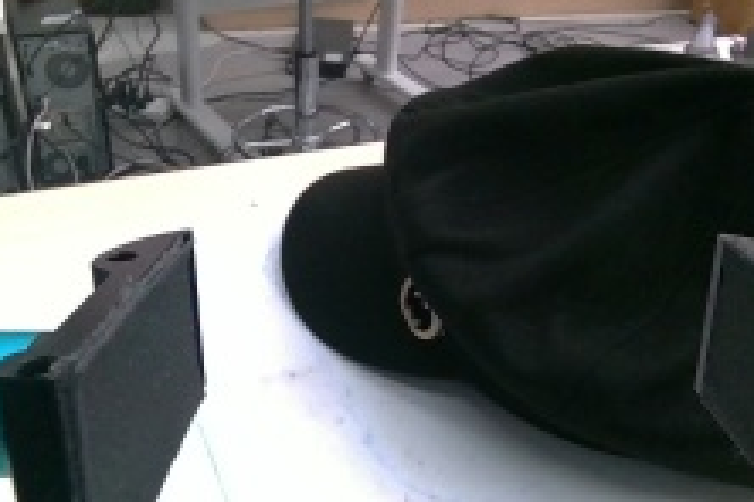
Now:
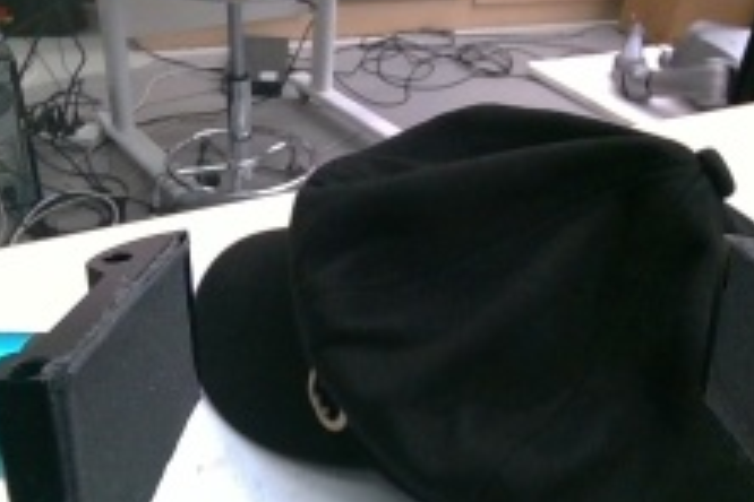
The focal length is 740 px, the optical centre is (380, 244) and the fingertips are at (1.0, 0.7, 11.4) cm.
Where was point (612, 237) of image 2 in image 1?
[706, 163]
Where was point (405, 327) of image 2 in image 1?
[500, 239]
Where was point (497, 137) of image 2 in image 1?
[592, 69]
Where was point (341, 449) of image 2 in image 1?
[431, 360]
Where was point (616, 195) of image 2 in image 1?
[712, 123]
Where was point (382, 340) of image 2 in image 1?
[476, 251]
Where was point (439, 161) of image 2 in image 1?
[535, 87]
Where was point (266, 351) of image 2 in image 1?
[357, 269]
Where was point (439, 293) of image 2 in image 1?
[533, 210]
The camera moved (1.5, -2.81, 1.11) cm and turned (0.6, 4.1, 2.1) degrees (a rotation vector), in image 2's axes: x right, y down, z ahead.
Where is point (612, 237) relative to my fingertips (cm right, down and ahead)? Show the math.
Match in image 1: (706, 163)
Lens distortion: small
With the camera's turn undone = (706, 163) rotated by (-0.6, -4.1, -2.1) degrees = (641, 162)
Parallax in y = 162 - 237 = -75 px
Pixels from centre = 162 - 244 = -82 px
Depth = (focal length * move down - pixels from centre * move ahead) / parallax = (740 * (-2.81) - (-82) * 1.11) / (-75) = (-2079.4 - (-91.02)) / (-75) = -1988.38 / (-75) = 26.5 cm
Right of the camera = (x - centre x) * depth / focal length = (612 - 380) * 26.5 / 740 = 8.3 cm
Down from the camera = (y - centre y) * depth / focal length = (237 - 244) * 26.5 / 740 = -0.3 cm
Offset = (right, down, depth) - fingertips = (8.3, -0.3, 26.5) - (1.0, 0.7, 11.4) = (7.3, -1.0, 15.1) cm
Is that point where the fingertips would close? no
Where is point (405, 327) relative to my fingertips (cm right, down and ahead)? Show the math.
Match in image 1: (500, 239)
Lens distortion: small
With the camera's turn undone = (500, 239) rotated by (-0.6, -4.1, -2.1) degrees = (446, 243)
Parallax in y = 243 - 327 = -84 px
Pixels from centre = 243 - 244 = -1 px
Depth = (focal length * move down - pixels from centre * move ahead) / parallax = (740 * (-2.81) - (-1) * 1.11) / (-84) = (-2079.4 - (-1.11)) / (-84) = -2078.29 / (-84) = 24.7 cm
Right of the camera = (x - centre x) * depth / focal length = (405 - 380) * 24.7 / 740 = 0.8 cm
Down from the camera = (y - centre y) * depth / focal length = (327 - 244) * 24.7 / 740 = 2.8 cm
Offset = (right, down, depth) - fingertips = (0.8, 2.8, 24.7) - (1.0, 0.7, 11.4) = (-0.2, 2.1, 13.3) cm
Is that point where the fingertips would close? no
